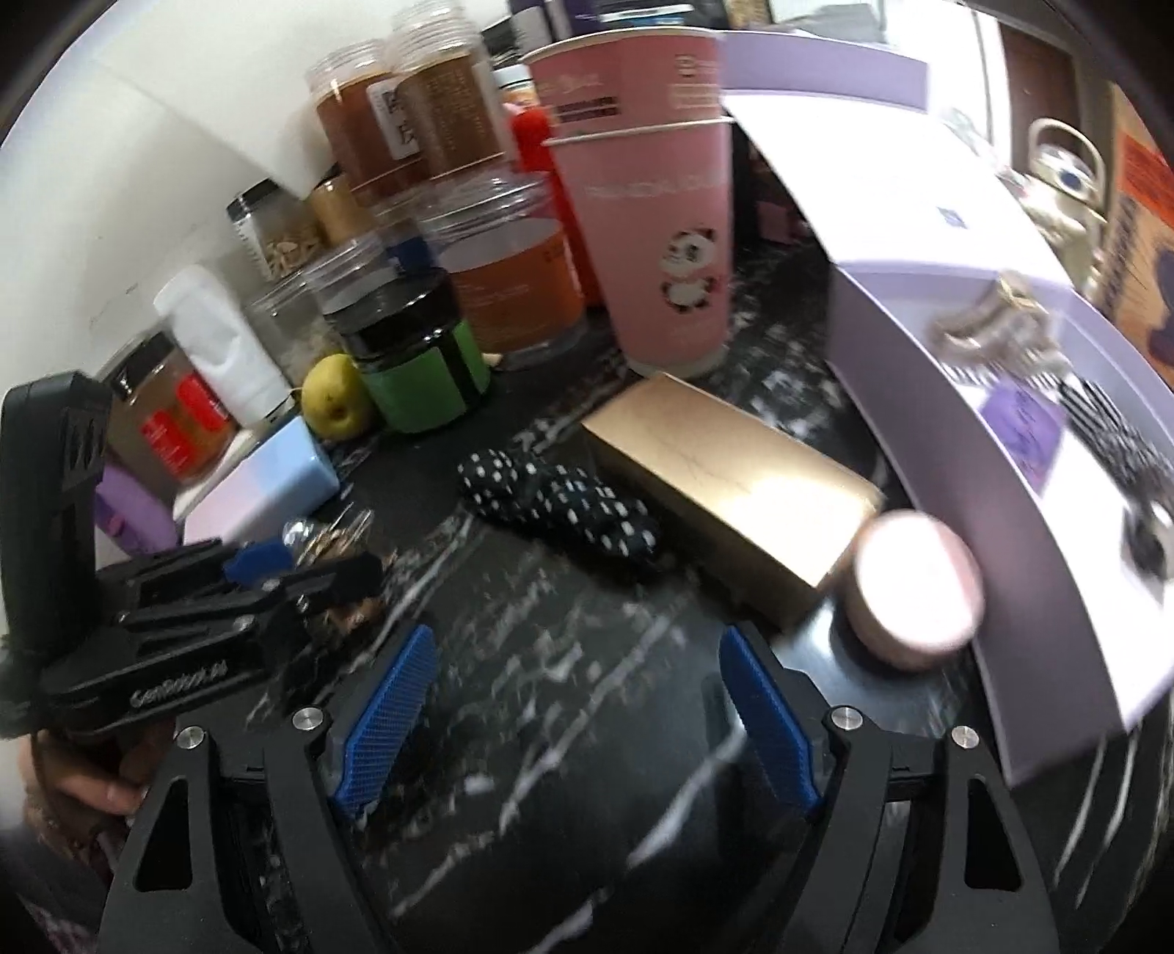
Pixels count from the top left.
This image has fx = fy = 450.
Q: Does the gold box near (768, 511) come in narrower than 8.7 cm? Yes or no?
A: Yes.
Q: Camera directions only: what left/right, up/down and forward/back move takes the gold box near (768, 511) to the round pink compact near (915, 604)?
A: Right: 4.7 cm, down: 2.8 cm, back: 1.6 cm.
